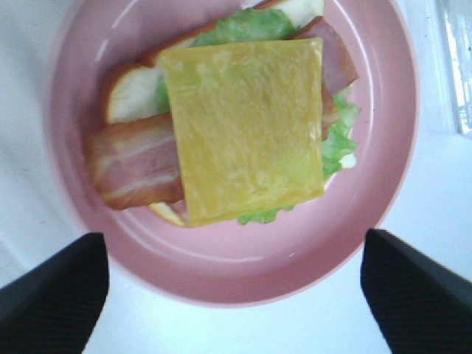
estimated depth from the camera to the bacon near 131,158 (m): 0.175
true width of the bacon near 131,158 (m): 0.045
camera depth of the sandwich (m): 0.169
